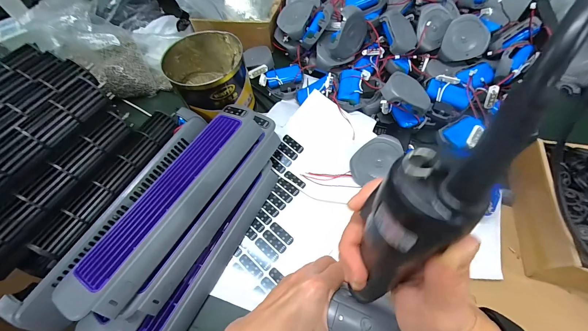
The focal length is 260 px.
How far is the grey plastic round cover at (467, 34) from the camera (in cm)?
46.9
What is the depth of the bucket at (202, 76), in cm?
43.1
